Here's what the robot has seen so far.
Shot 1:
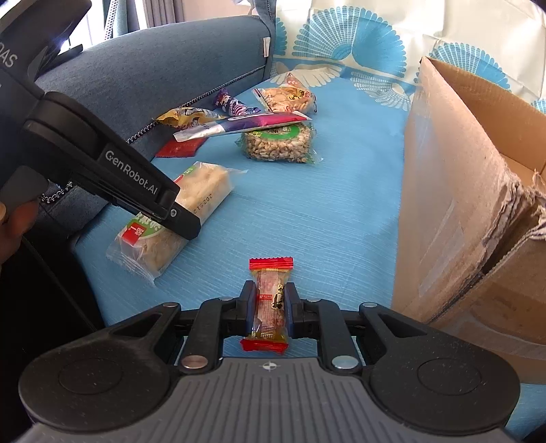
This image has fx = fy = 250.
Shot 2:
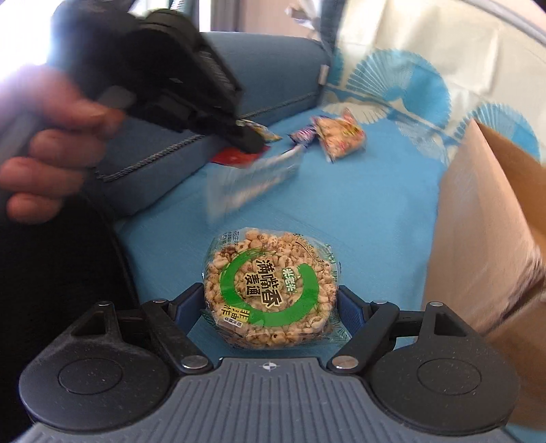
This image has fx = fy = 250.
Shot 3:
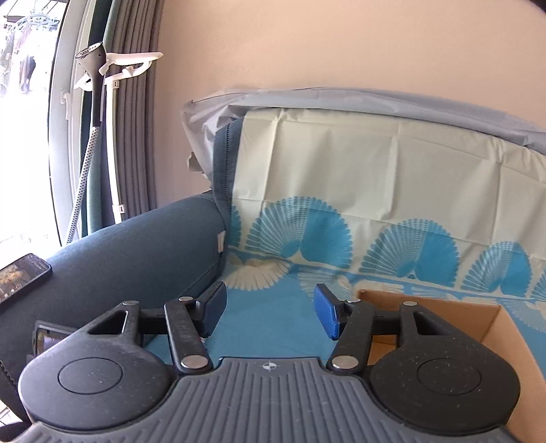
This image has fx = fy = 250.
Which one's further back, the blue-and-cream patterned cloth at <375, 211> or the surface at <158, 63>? The surface at <158, 63>
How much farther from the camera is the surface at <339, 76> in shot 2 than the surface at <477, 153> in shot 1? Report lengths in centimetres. 46.5 cm
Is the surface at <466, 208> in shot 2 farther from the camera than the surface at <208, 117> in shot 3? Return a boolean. False
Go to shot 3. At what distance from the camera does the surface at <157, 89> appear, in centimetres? 85.6 cm
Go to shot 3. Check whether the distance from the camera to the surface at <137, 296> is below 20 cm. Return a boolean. False
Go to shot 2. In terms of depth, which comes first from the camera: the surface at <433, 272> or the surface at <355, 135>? The surface at <433, 272>
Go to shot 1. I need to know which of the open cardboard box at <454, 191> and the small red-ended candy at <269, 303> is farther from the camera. The small red-ended candy
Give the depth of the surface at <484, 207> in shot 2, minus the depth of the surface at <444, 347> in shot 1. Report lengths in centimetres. 8.3 cm
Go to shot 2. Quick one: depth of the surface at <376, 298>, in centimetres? 19.7 cm
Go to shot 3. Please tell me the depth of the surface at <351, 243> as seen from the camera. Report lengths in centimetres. 58.3 cm
